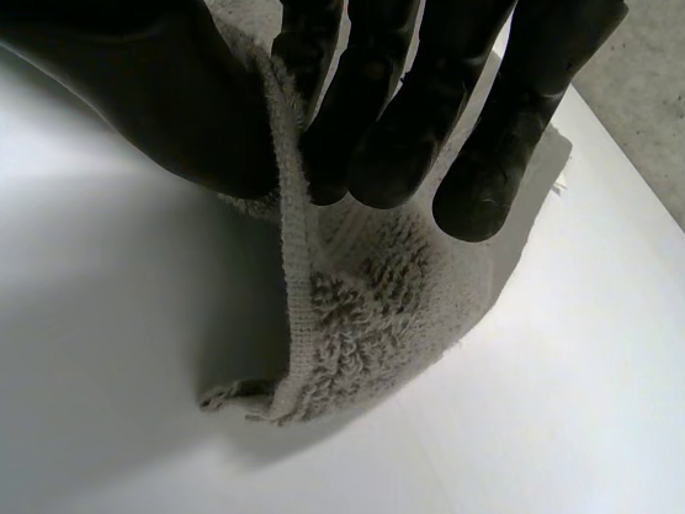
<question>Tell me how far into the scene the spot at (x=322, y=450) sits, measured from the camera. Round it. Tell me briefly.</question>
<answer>The spot at (x=322, y=450) has a depth from the camera of 14cm.</answer>
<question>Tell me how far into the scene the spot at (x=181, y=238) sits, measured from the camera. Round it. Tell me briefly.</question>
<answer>The spot at (x=181, y=238) has a depth from the camera of 14cm.</answer>
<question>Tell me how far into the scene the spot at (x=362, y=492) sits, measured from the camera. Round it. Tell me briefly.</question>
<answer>The spot at (x=362, y=492) has a depth from the camera of 14cm.</answer>
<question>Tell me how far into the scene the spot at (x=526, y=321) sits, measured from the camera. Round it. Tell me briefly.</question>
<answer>The spot at (x=526, y=321) has a depth from the camera of 24cm.</answer>
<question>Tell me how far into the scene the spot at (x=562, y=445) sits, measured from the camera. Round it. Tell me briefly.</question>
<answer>The spot at (x=562, y=445) has a depth from the camera of 21cm.</answer>
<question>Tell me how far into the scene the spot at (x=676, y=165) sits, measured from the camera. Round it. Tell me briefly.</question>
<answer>The spot at (x=676, y=165) has a depth from the camera of 56cm.</answer>
